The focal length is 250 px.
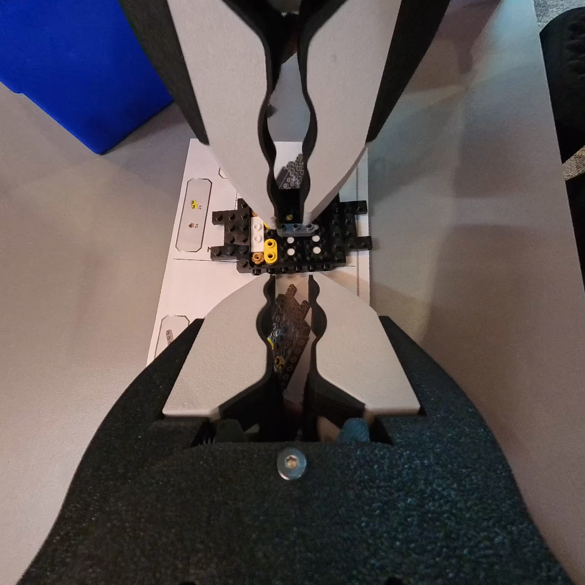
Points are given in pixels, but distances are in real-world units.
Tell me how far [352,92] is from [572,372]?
0.179 meters

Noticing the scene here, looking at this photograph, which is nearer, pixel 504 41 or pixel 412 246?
pixel 412 246

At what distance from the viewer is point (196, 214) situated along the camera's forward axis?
0.167 m

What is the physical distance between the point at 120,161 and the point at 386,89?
0.190m

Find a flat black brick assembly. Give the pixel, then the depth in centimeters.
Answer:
[342,234], 14.8 centimeters

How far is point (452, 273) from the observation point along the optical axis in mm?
149

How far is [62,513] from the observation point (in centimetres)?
4.7

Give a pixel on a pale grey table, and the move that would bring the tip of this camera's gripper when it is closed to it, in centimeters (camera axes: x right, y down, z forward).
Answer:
(79, 285), offset (-13.8, 0.4, 1.4)

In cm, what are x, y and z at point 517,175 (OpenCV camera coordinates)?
(15.0, -7.8, 16.4)

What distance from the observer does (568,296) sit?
0.142 m

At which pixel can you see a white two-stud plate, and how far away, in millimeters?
(257, 235), 153 millimeters

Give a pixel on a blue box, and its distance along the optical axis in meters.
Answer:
(72, 69), 0.140 meters

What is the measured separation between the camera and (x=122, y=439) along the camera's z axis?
0.058m

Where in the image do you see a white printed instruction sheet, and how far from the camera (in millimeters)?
(196, 294), 153 millimeters

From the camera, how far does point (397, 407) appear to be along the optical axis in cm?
6.4

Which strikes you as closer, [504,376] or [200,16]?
[200,16]

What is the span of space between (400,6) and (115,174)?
0.194m

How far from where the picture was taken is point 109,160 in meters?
0.183

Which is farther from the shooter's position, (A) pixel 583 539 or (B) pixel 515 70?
(B) pixel 515 70

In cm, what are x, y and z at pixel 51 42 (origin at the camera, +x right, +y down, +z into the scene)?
(-12.4, -12.9, 12.7)

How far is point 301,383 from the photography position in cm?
13.6

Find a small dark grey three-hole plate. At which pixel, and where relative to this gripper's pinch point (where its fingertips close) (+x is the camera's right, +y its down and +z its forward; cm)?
(296, 228), offset (0.2, -3.0, 0.4)

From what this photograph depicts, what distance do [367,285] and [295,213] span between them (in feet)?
0.206
